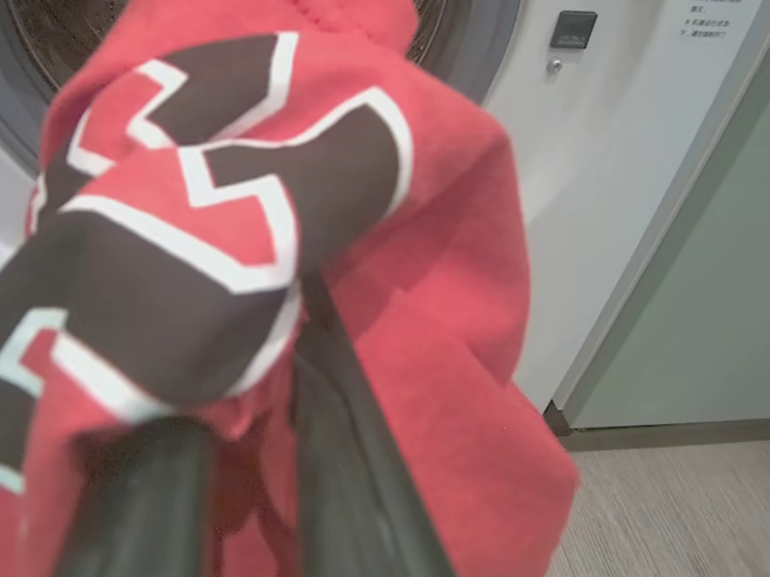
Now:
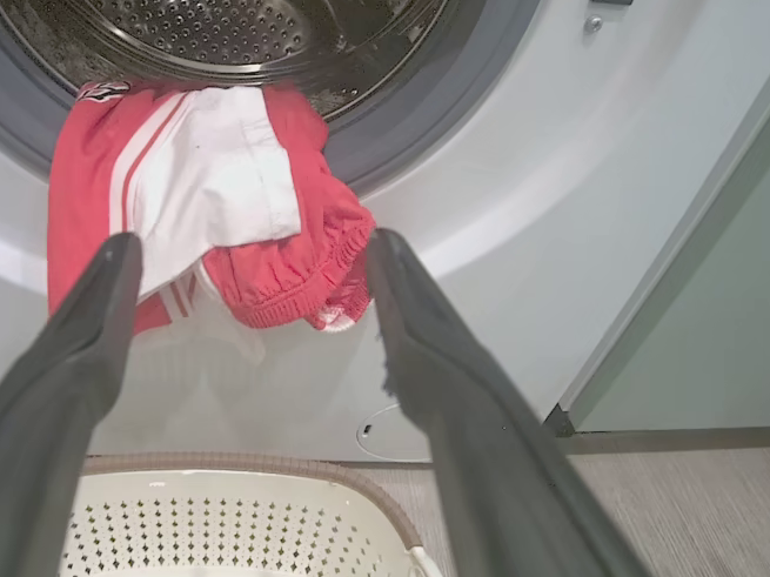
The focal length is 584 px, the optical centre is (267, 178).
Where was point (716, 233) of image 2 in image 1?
[681, 240]
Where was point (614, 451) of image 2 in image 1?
[610, 448]
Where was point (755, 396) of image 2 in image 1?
[737, 390]
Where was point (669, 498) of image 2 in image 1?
[664, 490]
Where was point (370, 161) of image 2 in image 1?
hidden
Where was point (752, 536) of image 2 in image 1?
[744, 523]
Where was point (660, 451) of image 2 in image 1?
[654, 446]
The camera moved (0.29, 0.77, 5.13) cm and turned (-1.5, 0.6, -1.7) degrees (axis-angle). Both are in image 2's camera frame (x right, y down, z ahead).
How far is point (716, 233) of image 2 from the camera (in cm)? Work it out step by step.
Same point in image 1: (681, 240)
Lens distortion: too large to triangulate
Depth by eye ≈ 38.2 cm
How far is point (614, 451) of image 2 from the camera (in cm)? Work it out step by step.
Same point in image 1: (610, 448)
Lens distortion: too large to triangulate
Depth by eye ≈ 62.1 cm
